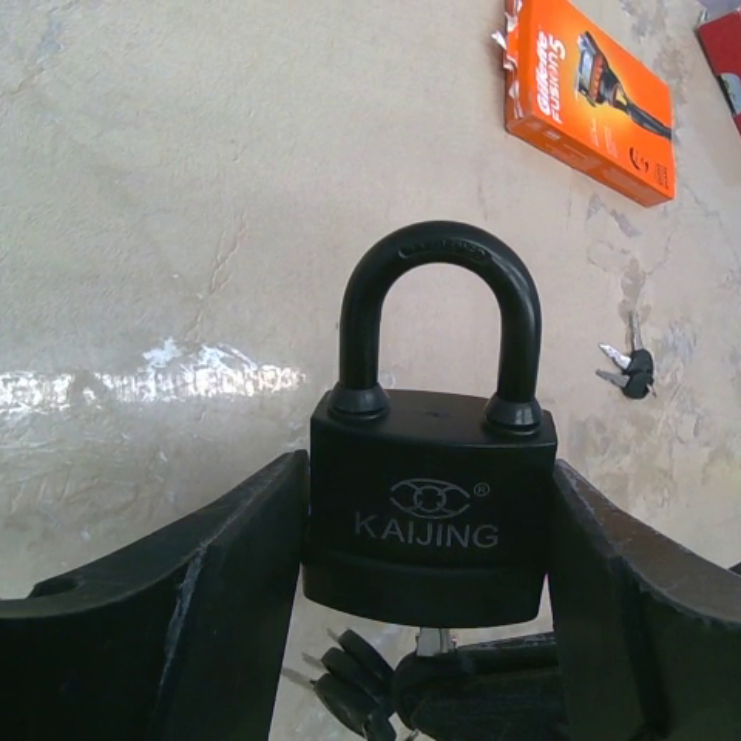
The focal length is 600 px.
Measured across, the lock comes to 51mm.
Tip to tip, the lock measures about 83mm.
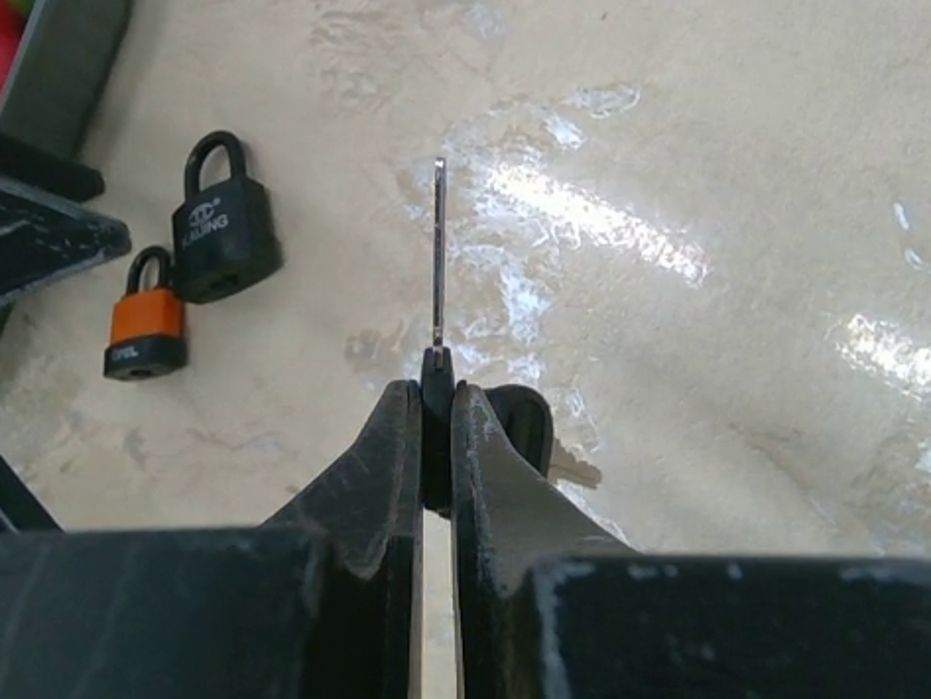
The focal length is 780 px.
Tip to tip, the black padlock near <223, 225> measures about 86mm.
